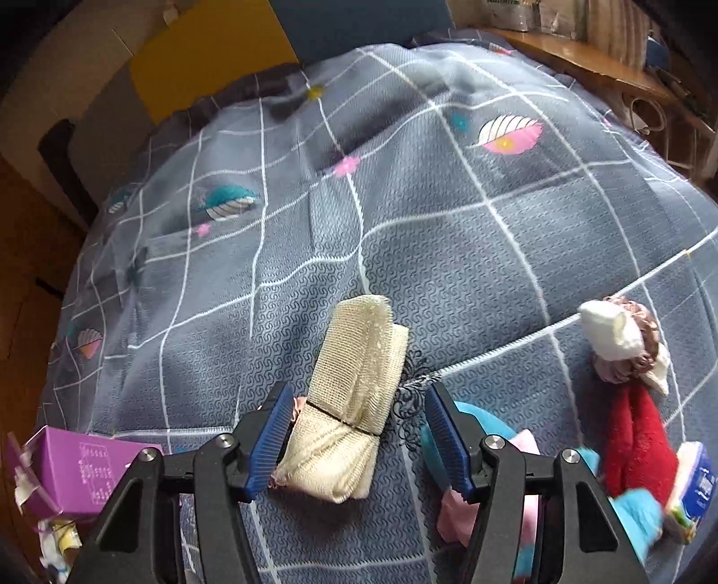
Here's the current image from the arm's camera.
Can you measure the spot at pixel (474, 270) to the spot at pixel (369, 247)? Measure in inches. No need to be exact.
3
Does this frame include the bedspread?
yes
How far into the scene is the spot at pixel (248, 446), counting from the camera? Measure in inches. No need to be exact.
3
